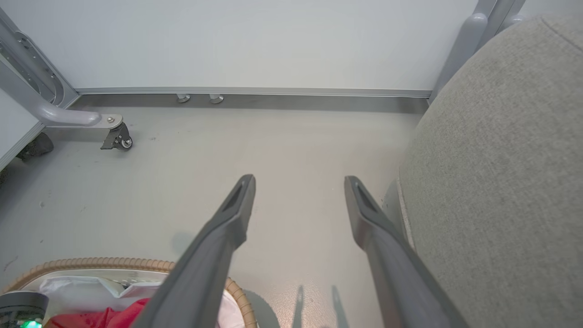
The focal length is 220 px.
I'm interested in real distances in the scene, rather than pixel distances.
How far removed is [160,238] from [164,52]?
1.231 feet

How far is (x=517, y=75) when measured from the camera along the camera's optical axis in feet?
0.481

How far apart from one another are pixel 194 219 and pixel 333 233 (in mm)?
246

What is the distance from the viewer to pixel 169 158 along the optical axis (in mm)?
497

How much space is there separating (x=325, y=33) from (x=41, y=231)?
0.656 metres

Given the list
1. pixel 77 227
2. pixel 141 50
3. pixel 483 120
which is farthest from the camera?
pixel 141 50

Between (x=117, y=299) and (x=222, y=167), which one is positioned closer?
(x=117, y=299)

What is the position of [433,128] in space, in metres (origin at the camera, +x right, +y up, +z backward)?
(0.142, 0.034, -0.222)

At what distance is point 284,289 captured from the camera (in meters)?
0.325

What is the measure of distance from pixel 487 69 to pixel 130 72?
0.644 meters

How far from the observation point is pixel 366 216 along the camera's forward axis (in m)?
0.085

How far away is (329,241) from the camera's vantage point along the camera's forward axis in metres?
0.363

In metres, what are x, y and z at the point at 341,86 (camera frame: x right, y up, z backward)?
(0.111, 0.167, -0.493)

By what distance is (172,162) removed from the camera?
48.8 centimetres

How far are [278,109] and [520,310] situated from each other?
1.761ft

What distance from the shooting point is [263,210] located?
0.405 m

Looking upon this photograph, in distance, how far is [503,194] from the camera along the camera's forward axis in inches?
5.31

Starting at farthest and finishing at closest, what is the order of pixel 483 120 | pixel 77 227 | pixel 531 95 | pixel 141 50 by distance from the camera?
pixel 141 50 → pixel 77 227 → pixel 483 120 → pixel 531 95

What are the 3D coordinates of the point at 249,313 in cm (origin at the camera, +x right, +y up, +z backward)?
(-3.6, -13.0, -19.1)

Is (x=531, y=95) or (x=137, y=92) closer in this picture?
(x=531, y=95)

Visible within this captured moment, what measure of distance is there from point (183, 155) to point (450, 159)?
488mm

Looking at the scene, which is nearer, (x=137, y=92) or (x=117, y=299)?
(x=117, y=299)

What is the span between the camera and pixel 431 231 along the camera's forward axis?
209mm
